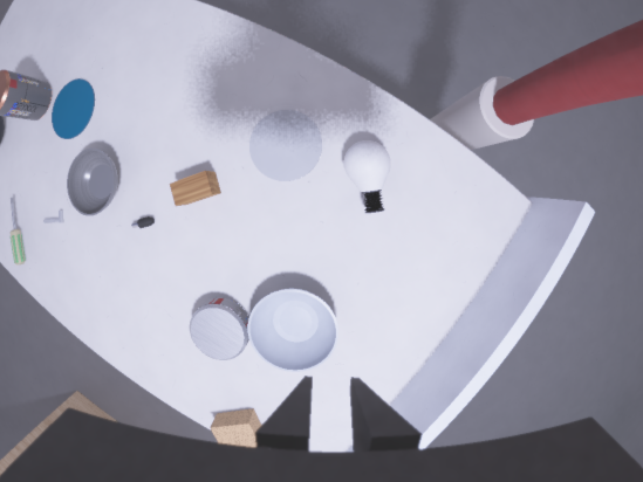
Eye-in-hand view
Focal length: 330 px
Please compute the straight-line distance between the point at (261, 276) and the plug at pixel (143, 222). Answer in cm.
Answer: 18.6
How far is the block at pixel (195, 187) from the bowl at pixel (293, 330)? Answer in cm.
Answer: 23.2
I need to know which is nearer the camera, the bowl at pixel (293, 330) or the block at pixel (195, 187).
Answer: block
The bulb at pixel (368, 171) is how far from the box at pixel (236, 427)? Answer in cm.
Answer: 41.1
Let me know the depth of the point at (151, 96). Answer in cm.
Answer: 40.4
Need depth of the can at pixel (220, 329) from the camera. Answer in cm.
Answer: 41.6
